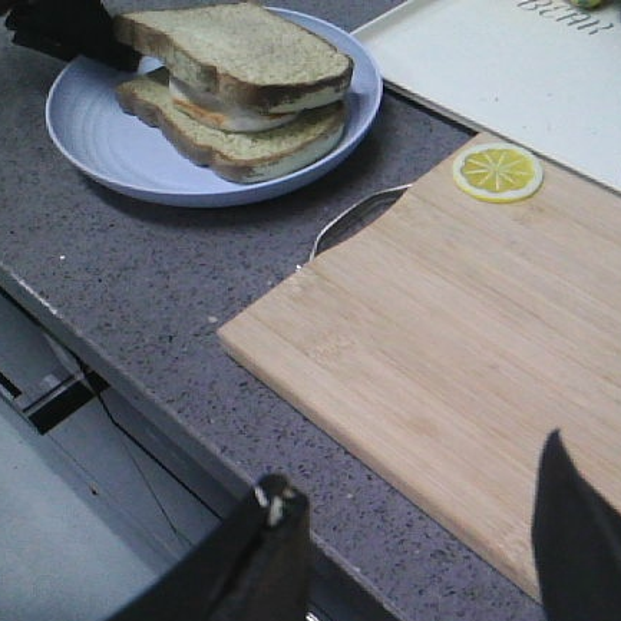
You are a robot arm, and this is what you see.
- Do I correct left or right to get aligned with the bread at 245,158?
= left
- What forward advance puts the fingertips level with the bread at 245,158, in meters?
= 0.366
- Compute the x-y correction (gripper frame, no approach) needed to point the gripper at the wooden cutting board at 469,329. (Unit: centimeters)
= right by 3.1, then down by 6.2
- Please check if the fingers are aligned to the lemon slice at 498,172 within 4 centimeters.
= No
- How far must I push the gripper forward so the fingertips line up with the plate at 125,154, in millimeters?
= 398
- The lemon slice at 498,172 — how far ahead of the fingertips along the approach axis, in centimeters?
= 36.2
